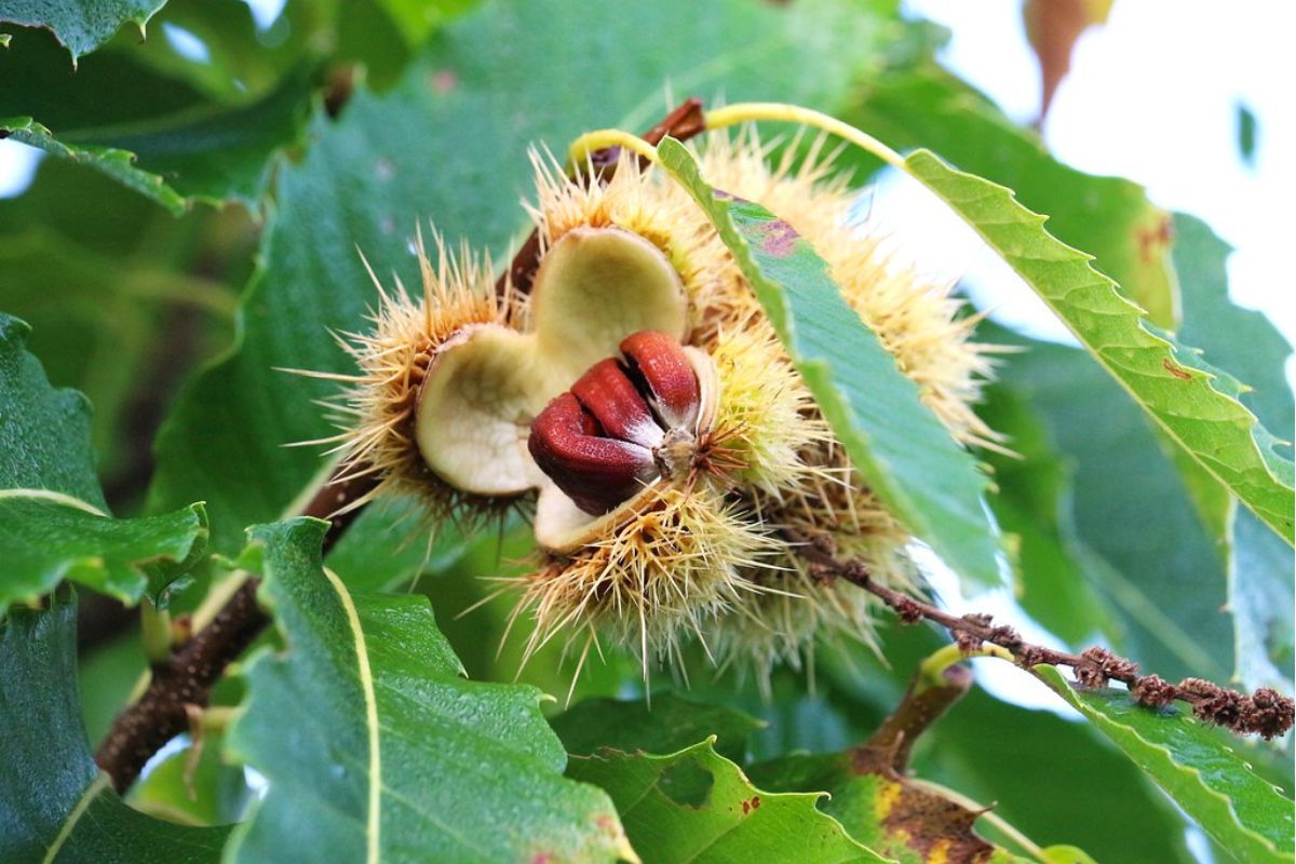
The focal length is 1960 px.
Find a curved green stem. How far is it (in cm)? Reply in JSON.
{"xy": [806, 121], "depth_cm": 27.4}
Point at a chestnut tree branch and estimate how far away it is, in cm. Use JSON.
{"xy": [240, 611], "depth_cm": 27.7}
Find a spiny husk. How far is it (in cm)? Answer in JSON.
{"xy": [777, 391], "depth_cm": 25.7}
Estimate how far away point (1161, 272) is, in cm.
32.8
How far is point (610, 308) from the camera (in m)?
0.274
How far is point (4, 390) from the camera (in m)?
0.253
